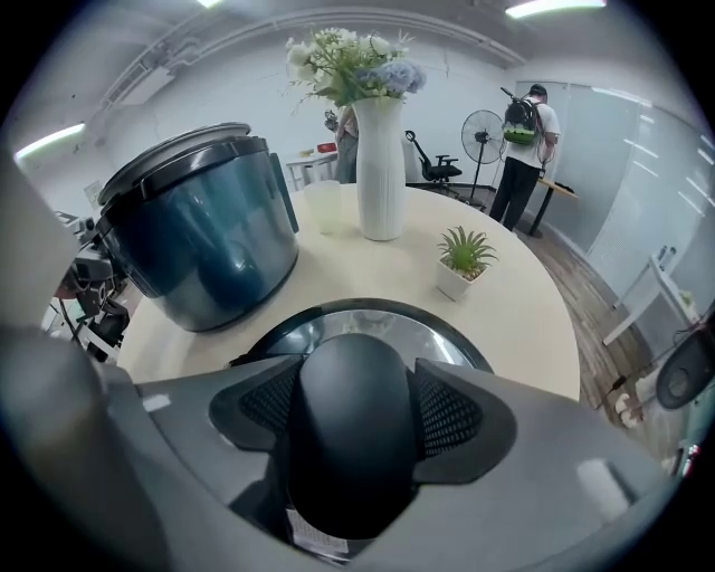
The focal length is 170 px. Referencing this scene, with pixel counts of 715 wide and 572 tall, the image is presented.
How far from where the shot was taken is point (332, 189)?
0.308 m

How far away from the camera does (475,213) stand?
395mm

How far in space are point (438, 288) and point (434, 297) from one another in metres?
0.018

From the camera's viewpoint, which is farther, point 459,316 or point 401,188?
point 401,188

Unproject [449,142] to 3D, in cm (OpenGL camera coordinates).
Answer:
(168.2, 245.3, -227.8)

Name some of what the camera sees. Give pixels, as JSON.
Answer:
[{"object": "black lid handle", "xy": [353, 425]}]

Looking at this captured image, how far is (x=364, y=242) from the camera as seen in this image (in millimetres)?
318

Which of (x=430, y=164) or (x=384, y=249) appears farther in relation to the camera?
(x=430, y=164)

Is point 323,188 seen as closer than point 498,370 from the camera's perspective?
No

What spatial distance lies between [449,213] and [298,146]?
112.42 inches

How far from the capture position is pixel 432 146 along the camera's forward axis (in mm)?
2353

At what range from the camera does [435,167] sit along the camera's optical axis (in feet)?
7.337

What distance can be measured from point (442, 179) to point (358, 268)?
3293 mm

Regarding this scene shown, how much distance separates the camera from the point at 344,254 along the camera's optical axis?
296 mm

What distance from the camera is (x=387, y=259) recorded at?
27.6 centimetres

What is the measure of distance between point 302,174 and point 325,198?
8.661 feet

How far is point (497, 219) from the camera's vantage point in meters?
1.631

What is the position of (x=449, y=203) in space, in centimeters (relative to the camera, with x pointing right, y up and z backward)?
(28.7, 23.0, -45.0)
